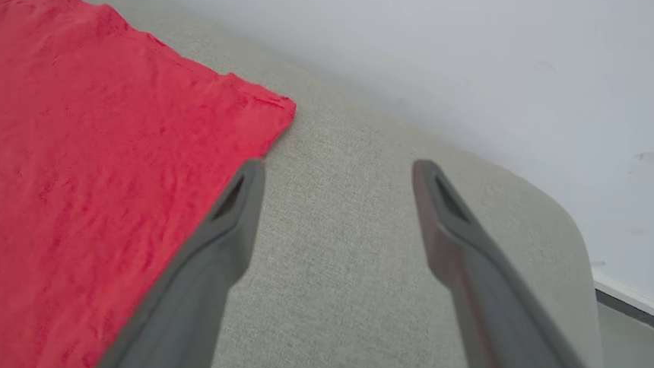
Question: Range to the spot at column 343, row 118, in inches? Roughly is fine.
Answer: Somewhere near 16 inches.

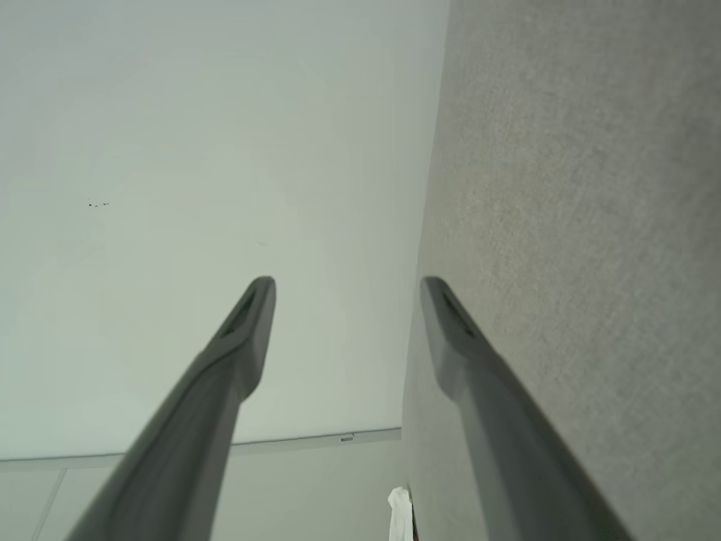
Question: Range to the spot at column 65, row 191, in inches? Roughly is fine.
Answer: Somewhere near 21 inches.

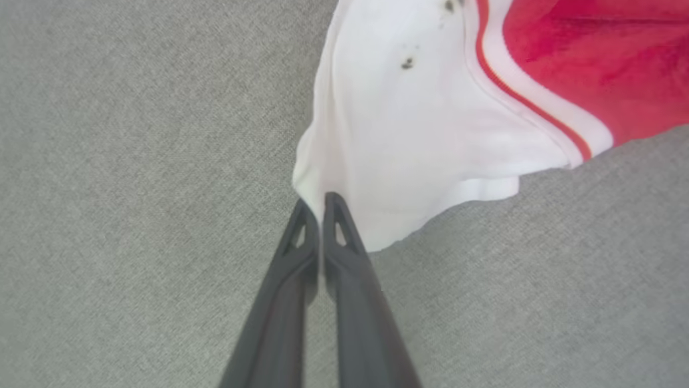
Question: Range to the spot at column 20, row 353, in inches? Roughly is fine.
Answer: Somewhere near 8 inches.

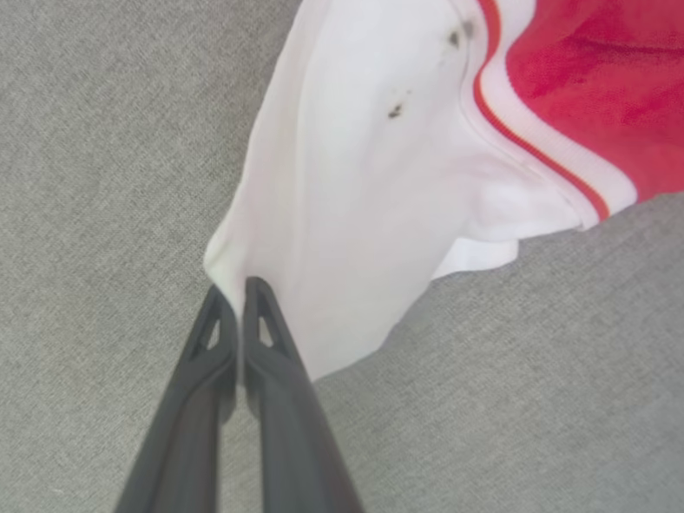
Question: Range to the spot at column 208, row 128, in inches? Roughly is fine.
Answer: Somewhere near 6 inches.

